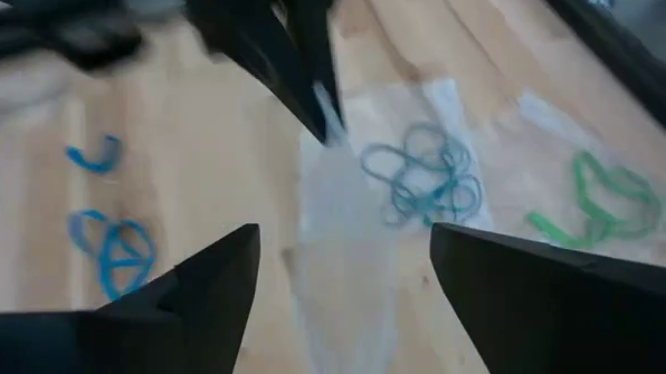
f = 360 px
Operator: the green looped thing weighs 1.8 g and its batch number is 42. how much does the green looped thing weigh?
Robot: 1.8 g
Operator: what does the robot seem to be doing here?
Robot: it looks like it's handling clear plastic bags and sorting coloured cords or bands.
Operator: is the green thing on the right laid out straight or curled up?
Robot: curled up in loops
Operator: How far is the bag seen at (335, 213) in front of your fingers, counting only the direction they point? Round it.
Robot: About 0.18 meters, forward only.
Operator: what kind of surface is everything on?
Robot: it's all on a light wooden tabletop.
